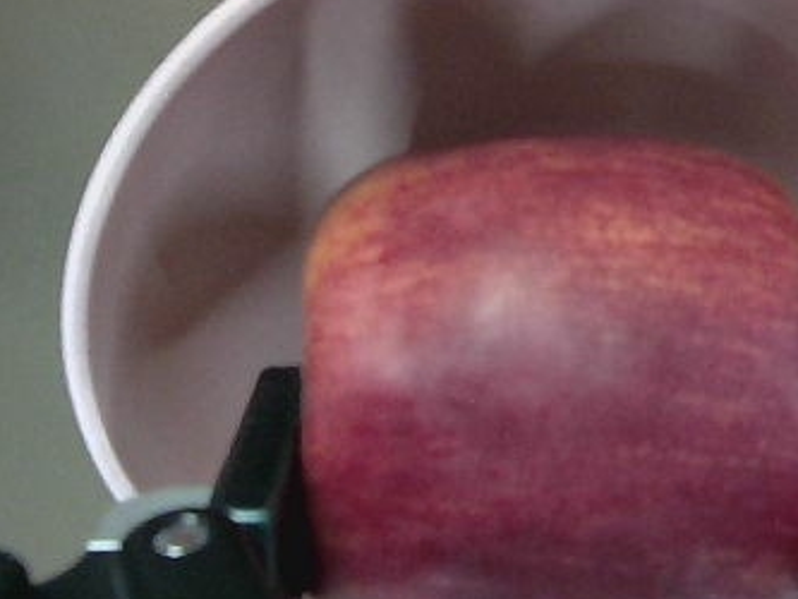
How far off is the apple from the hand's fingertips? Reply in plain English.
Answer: Measured at the fingertips, my distance to the apple is 3.6 cm.
